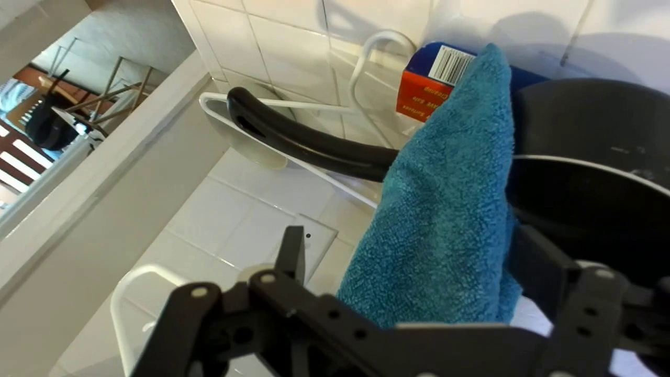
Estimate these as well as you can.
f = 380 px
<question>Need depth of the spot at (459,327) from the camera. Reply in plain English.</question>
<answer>The picture puts the spot at (459,327) at a depth of 9.6 cm.</answer>
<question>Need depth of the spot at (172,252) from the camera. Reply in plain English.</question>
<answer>The picture puts the spot at (172,252) at a depth of 60.0 cm.</answer>
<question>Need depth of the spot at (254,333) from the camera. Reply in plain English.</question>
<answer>The picture puts the spot at (254,333) at a depth of 11.5 cm.</answer>
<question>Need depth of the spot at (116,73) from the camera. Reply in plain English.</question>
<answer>The picture puts the spot at (116,73) at a depth of 366.3 cm.</answer>
